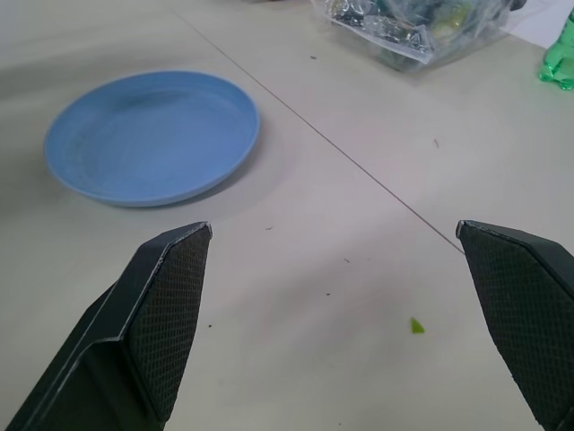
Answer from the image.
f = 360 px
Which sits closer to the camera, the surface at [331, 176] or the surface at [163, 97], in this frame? The surface at [331, 176].
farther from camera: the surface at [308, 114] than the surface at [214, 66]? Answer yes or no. No.
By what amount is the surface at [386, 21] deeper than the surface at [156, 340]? Roughly 0.372 m.
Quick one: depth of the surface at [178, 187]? Roughly 0.302 m.
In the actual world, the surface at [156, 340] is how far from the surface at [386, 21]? Roughly 0.482 m.
